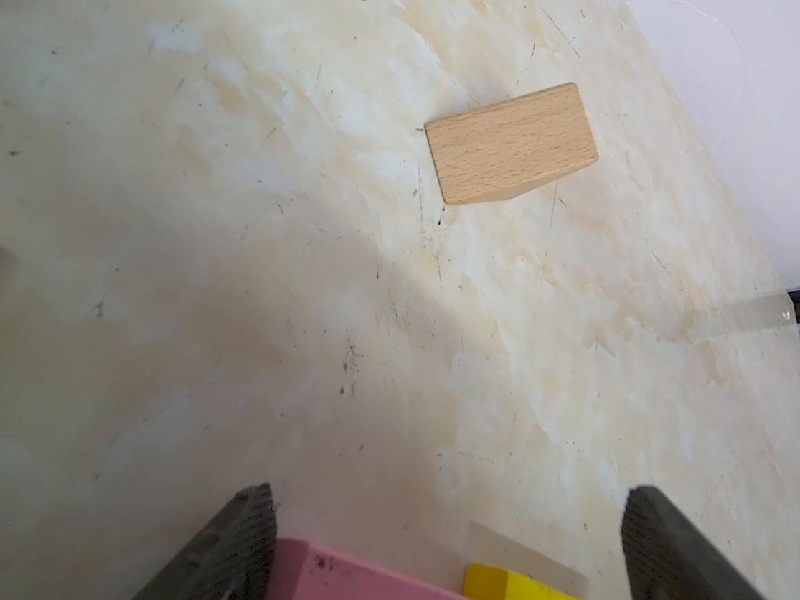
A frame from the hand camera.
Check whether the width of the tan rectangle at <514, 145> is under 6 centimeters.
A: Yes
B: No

A

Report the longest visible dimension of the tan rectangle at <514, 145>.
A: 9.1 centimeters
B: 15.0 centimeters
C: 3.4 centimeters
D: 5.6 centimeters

D

